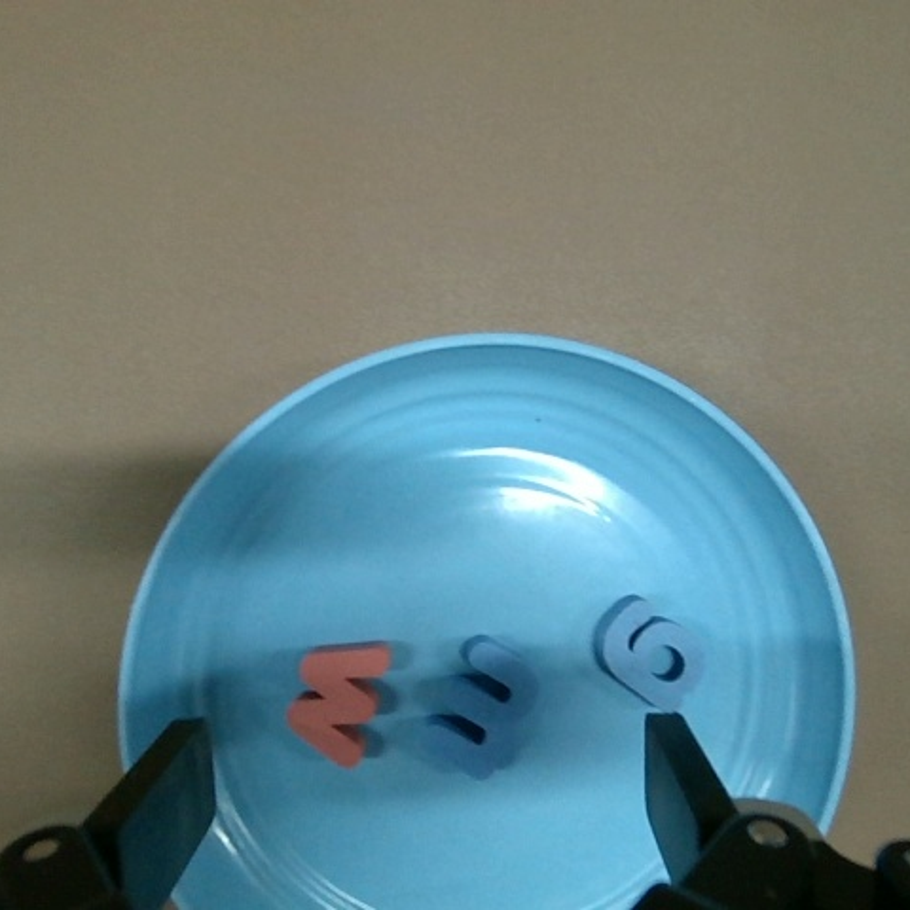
Query: Up or down from the gripper's aim in the wrist cam: how far to the blue plate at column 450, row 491?
A: down by 1.7 inches B: up by 1.7 inches
Result: B
Query: Is the blue plate still farther away than 0.9 inches along the line the tool tip is pointing?
A: Yes B: No
Result: A
